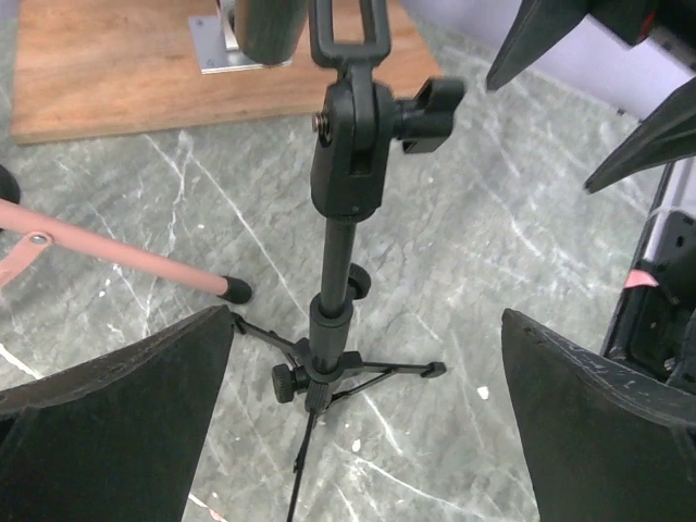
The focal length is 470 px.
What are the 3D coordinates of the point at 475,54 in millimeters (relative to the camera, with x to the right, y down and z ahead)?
(166, -267, 597)

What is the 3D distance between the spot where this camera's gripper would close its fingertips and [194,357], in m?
0.052

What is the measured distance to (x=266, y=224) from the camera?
1.393 feet

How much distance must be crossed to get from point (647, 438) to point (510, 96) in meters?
0.565

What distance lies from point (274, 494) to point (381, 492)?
0.232ft

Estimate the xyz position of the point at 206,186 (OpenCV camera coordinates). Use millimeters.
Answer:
(-129, -68, 442)

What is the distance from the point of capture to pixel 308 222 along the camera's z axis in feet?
1.407

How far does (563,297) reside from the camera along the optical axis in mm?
409

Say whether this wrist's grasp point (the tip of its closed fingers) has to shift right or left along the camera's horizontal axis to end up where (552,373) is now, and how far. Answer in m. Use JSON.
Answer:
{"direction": "right", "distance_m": 0.040}

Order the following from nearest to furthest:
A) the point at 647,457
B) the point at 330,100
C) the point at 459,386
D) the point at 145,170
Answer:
the point at 647,457
the point at 330,100
the point at 459,386
the point at 145,170

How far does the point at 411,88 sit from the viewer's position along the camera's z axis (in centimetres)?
52.8

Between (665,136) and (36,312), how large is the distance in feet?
1.392

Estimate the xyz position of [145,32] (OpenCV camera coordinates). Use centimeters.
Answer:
(-22.3, -25.3, 53.3)

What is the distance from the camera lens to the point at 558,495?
0.321ft

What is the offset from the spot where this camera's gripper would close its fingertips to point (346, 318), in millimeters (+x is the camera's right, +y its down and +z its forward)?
(-6, 7, 57)

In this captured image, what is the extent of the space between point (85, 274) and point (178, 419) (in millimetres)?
316

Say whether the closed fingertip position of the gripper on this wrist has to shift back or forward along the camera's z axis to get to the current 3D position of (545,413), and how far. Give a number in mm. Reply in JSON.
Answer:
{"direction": "back", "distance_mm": 44}

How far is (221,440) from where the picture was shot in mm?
325

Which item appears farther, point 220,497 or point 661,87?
point 661,87

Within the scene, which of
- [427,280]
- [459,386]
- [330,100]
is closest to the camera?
[330,100]

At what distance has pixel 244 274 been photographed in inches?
15.57

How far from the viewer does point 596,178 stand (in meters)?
0.242

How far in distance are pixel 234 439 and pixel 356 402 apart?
0.088 m

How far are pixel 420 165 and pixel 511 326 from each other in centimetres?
36.5

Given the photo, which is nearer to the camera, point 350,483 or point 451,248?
point 350,483

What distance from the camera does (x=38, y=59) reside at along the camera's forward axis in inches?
19.39

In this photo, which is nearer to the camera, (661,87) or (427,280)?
(427,280)
